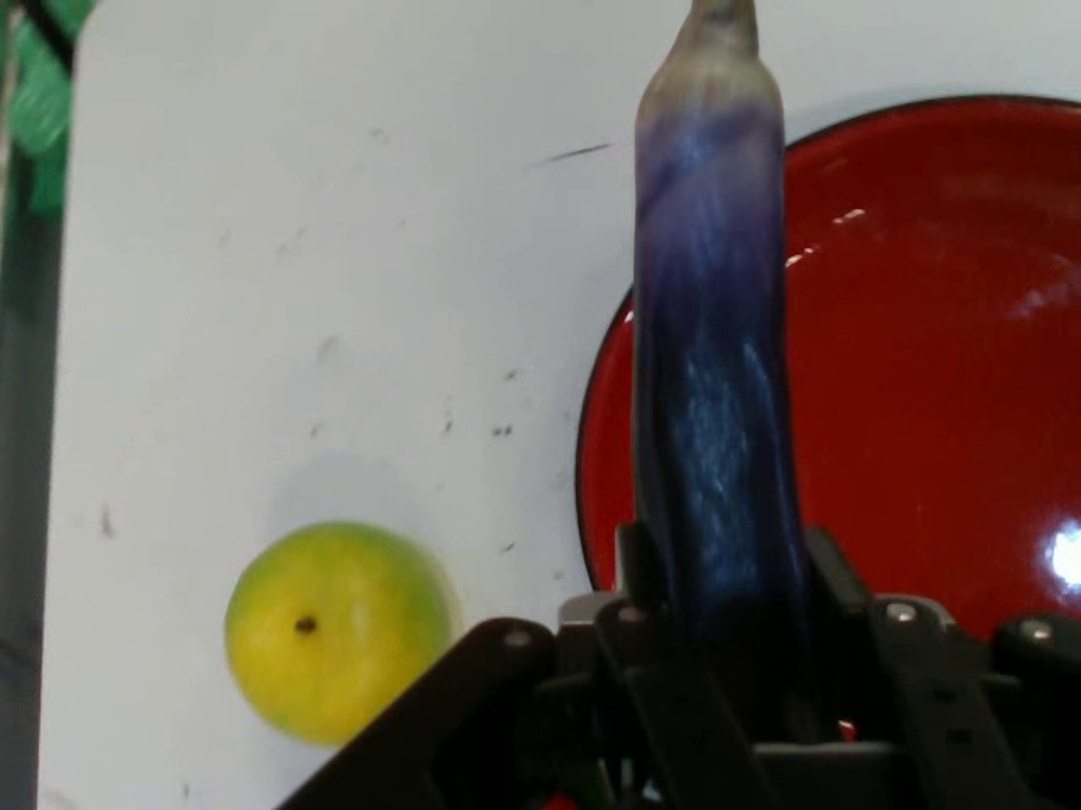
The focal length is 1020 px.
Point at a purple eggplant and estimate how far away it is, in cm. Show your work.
Pixel: (713, 356)
Opposite edges: (635, 374), (784, 365)
Size in the image = √((784 − 635)² + (374 − 365)²) = 149 px
Real size ≈ 2.3 cm
Distance from the camera = focal length × real size ÷ size in the image = 1020 × 2.3 ÷ 149 = 15.7 cm
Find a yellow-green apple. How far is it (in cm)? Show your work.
Pixel: (336, 626)
Opposite edges: (248, 700), (415, 545)
Size in the image = √((415 − 248)² + (700 − 545)²) = 228 px
Real size ≈ 8.1 cm
Distance from the camera = focal length × real size ÷ size in the image = 1020 × 8.1 ÷ 228 = 36.2 cm
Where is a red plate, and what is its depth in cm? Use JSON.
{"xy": [946, 338], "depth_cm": 36.1}
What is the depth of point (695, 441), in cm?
15.4
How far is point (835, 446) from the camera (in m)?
0.369
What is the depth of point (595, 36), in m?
0.445
